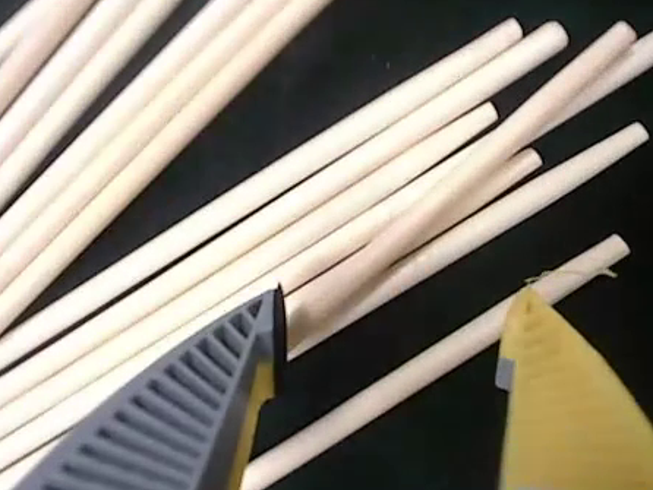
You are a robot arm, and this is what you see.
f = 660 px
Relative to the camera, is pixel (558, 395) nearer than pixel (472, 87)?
yes

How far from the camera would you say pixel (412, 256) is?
Pixel (412, 256) lies at roughly 13.3 cm from the camera.

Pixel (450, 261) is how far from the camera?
Pixel (450, 261) has a depth from the camera of 13.2 cm.

